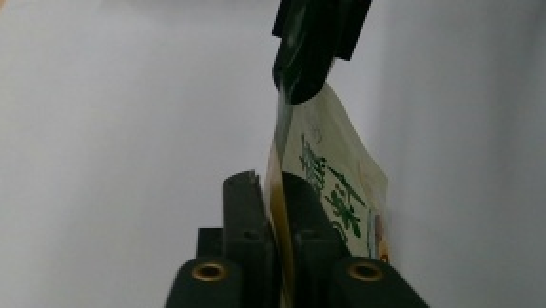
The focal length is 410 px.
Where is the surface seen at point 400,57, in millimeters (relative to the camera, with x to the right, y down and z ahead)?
(88, -67, 309)

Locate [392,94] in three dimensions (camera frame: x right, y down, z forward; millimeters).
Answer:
(80, -40, 295)

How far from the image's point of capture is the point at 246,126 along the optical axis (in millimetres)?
299

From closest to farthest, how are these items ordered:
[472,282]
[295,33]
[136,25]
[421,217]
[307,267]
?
[307,267] → [295,33] → [472,282] → [421,217] → [136,25]

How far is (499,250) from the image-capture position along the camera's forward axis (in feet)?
0.784

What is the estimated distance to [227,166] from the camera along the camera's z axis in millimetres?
285

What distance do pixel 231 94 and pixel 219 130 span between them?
3.2cm

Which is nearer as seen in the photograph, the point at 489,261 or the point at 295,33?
the point at 295,33

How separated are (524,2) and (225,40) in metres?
0.214

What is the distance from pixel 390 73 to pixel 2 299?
0.315m

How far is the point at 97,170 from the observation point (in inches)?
11.77

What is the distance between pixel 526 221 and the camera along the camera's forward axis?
0.245m

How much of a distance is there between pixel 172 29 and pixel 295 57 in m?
0.270

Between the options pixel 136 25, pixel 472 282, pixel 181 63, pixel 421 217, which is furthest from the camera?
pixel 136 25

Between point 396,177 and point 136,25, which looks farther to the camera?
point 136,25

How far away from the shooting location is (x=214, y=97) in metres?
0.315

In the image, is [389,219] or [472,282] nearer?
[472,282]

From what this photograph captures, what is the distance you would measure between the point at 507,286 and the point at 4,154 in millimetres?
366

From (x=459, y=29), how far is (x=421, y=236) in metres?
0.157

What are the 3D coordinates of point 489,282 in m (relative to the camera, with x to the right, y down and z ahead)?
(0.114, 0.069, 0.231)

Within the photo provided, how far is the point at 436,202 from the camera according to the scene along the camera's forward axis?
25.6 centimetres

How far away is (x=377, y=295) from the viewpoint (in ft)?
0.225

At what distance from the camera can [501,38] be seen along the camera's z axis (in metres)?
0.305
